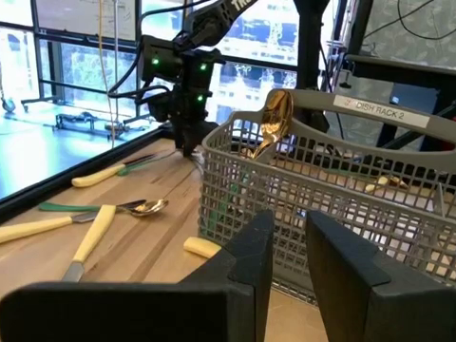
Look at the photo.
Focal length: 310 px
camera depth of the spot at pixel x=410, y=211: 26 centimetres
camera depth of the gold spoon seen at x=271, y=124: 37 centimetres
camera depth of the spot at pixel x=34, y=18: 358 centimetres
